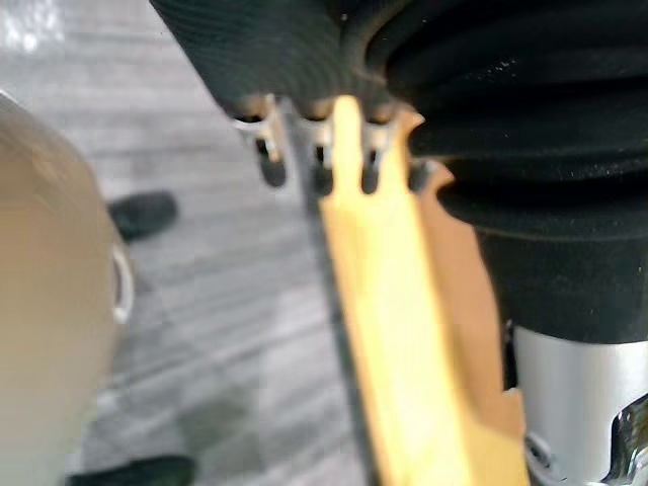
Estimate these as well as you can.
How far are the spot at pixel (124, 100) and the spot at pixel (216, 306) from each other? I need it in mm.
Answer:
That's roughly 356mm.
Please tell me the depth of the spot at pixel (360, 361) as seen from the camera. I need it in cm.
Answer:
Roughly 48.1cm from the viewpoint.
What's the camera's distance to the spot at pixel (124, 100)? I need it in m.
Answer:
Maybe 0.471m.
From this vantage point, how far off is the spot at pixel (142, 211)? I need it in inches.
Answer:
Depth: 19.0in.
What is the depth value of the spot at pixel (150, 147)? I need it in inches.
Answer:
Maybe 19.2in.
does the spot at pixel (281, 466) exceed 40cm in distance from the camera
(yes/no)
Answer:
Yes.
